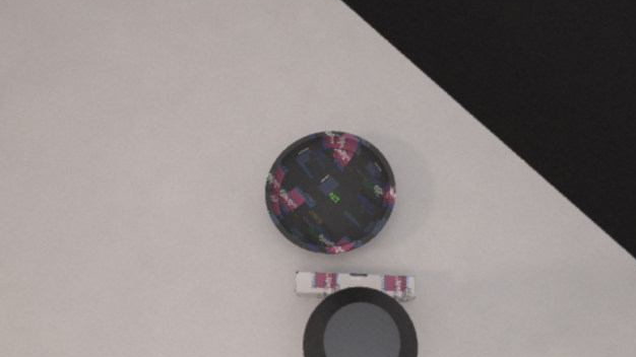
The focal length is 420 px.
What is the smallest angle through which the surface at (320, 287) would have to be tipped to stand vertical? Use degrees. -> 88°
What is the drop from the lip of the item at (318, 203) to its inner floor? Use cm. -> 2.6 cm
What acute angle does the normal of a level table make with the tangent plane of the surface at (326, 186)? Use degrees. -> 90°
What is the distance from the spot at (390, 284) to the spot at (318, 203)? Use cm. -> 9.9 cm
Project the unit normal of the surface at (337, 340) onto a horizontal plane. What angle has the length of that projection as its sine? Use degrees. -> 0°
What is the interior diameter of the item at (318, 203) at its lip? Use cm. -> 9.9 cm
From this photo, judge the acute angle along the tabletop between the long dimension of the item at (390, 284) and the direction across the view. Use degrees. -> 3°
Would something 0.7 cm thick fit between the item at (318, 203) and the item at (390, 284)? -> yes
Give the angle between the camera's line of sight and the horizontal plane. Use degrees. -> 66°
